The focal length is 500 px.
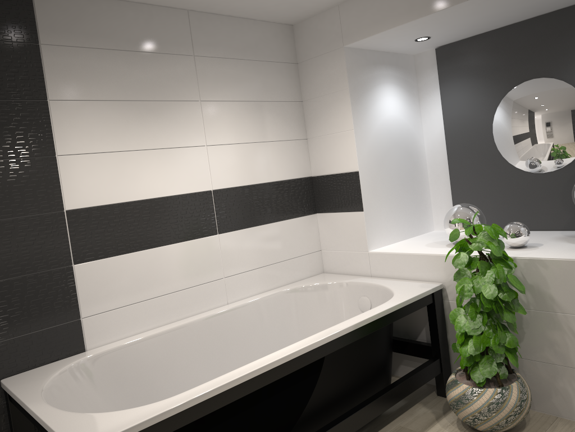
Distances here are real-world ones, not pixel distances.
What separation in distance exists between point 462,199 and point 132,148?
2401 millimetres

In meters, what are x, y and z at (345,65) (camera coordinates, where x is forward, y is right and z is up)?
(3.35, 0.39, 0.90)

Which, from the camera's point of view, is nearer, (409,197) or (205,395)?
(205,395)

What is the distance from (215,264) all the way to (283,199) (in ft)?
2.32

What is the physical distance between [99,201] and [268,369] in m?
1.29

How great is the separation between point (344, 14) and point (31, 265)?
241 centimetres

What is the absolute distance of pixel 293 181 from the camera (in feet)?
11.8

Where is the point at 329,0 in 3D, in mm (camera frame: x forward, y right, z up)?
(3248, 277, 1295)

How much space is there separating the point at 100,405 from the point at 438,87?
3.10 m

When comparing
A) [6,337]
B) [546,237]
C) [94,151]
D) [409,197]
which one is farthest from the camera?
[409,197]

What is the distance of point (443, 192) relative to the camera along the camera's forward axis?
3.88 m

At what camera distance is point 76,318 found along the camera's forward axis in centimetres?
254

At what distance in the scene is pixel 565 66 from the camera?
3117 millimetres

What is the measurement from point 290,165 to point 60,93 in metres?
1.60

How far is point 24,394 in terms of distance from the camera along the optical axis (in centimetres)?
207

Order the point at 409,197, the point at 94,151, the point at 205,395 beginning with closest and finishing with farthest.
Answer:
the point at 205,395 → the point at 94,151 → the point at 409,197

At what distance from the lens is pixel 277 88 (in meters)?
3.53

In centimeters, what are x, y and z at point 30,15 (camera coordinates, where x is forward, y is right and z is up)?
(246, -127, 91)

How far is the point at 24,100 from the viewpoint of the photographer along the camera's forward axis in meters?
2.43

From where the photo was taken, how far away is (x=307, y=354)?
2247 mm

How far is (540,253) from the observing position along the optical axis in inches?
106

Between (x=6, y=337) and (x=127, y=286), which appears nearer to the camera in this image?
(x=6, y=337)

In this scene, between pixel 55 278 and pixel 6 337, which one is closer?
pixel 6 337
